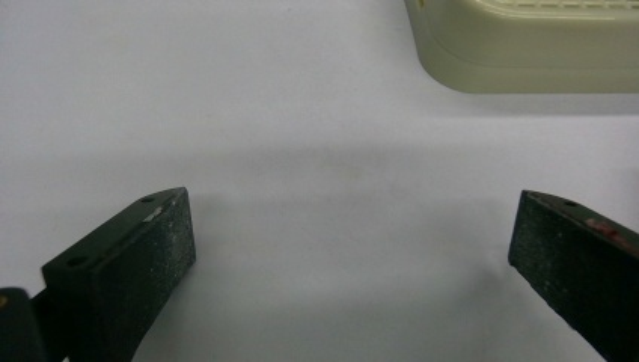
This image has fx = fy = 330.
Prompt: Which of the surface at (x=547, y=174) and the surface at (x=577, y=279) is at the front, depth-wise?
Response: the surface at (x=577, y=279)

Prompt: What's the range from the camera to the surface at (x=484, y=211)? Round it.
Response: 4 in

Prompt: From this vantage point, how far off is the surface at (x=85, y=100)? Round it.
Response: 5 in

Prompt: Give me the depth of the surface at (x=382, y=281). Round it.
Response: 4 in

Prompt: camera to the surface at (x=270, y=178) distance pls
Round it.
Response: 4 in

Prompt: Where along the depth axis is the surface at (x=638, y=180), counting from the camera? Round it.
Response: 5 in

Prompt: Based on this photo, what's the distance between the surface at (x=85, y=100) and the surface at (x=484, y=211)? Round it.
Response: 6 in

